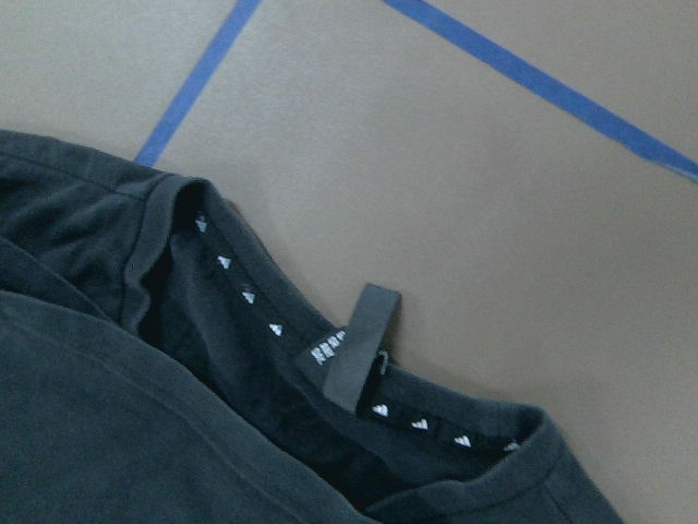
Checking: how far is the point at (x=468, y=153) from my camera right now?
Around 8.9 in.
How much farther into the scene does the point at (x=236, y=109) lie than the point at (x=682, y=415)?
Around 1.4 in.
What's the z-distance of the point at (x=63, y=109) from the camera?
Around 10.1 in.
